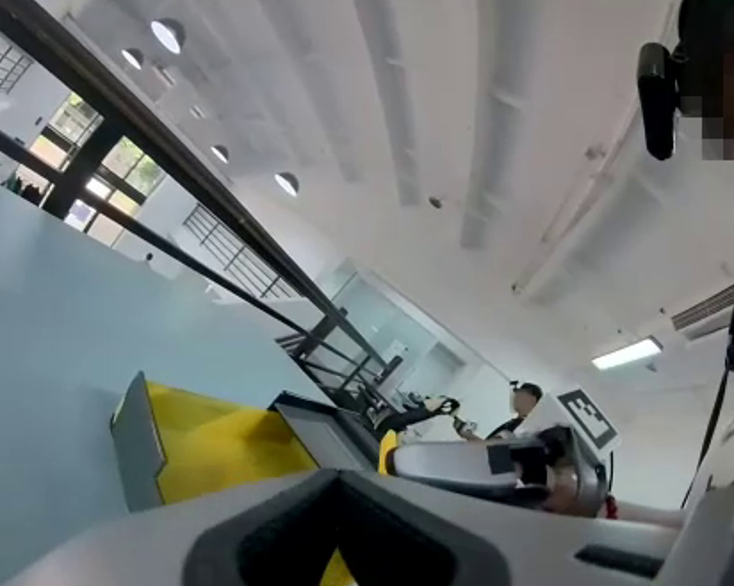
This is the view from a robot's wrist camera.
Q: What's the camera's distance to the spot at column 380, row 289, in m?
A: About 5.64 meters
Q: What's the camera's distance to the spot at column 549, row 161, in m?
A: About 2.53 meters
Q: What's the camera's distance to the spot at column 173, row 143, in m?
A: About 0.51 meters
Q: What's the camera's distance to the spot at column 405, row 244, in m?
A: About 5.24 meters
